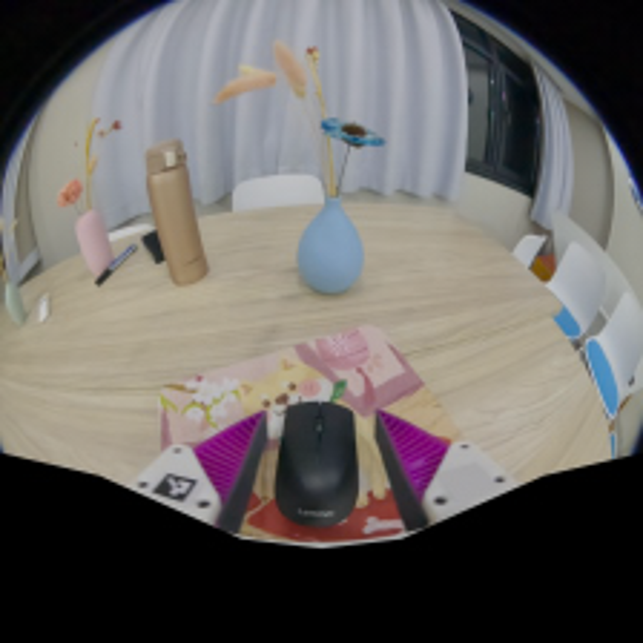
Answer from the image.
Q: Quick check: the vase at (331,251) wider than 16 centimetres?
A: No
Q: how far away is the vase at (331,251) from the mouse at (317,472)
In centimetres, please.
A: About 22.3 centimetres
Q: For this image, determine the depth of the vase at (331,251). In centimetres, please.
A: About 27.7 centimetres
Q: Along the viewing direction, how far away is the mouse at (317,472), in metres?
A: About 0.140 metres
